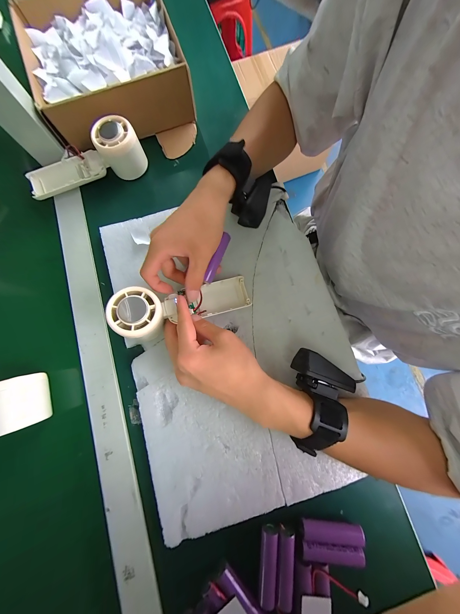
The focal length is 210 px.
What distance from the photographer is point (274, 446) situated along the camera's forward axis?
24.9cm

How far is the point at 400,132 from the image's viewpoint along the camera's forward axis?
165 mm

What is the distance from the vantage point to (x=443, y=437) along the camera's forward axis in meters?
0.201

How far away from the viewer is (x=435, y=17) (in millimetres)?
135

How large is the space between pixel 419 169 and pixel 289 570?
1.313ft

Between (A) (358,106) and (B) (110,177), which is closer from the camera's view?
(A) (358,106)

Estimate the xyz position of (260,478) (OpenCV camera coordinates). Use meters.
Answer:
(0.035, 0.200, 0.242)

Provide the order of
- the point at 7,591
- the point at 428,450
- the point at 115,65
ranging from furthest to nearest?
the point at 7,591
the point at 115,65
the point at 428,450

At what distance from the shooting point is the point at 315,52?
20.6cm

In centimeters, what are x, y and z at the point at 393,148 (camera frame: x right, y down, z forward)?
(13.6, -13.2, 17.2)

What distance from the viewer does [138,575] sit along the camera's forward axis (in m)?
0.230

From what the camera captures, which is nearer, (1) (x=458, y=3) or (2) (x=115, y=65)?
(1) (x=458, y=3)

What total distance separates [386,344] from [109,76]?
53.0 cm

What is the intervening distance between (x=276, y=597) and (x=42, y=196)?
1.841 feet

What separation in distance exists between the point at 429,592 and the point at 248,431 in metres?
0.260

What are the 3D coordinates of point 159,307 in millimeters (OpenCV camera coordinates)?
(-79, 1, 232)

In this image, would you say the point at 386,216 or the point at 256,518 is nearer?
the point at 386,216

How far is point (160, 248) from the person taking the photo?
8.58 inches

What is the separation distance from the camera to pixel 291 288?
0.941 ft

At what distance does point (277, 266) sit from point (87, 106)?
1.072 ft

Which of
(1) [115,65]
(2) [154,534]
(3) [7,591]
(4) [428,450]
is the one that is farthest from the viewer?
(3) [7,591]

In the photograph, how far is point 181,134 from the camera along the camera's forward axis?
0.339m

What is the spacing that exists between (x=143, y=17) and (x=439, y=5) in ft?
1.368
